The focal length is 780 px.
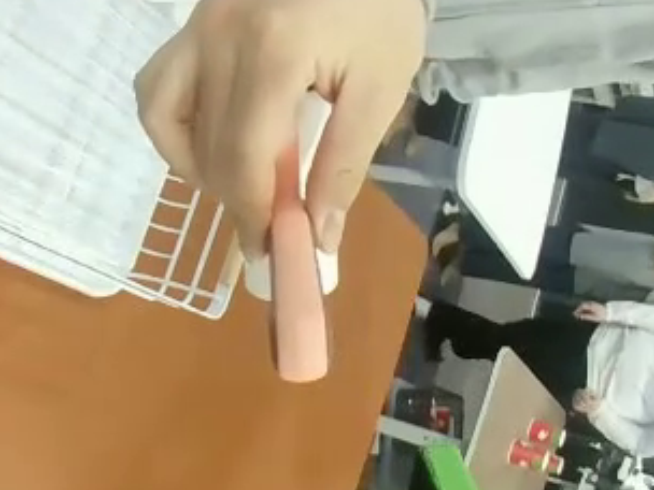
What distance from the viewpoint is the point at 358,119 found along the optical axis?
31.5cm

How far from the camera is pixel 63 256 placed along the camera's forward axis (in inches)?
24.82

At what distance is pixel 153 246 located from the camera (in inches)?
28.97

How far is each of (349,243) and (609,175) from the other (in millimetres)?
1540

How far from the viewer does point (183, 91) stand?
0.311 metres

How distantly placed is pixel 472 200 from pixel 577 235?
94.30 inches

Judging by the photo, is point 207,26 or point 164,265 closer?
point 207,26

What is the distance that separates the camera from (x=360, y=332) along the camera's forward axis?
1.151 m

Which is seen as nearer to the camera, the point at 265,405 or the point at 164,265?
the point at 164,265

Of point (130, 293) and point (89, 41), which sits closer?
point (89, 41)

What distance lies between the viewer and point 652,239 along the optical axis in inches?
133.78

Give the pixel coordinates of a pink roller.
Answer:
(295, 295)

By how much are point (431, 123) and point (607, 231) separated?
45.36 inches

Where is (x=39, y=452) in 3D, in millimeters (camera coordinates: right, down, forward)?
(-251, 187, 644)

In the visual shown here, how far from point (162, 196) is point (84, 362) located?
176 mm

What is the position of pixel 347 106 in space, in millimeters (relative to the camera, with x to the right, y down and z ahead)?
(9, -56, 313)

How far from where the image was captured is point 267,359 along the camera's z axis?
94.8 cm

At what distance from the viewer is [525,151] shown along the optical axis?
5.264 ft
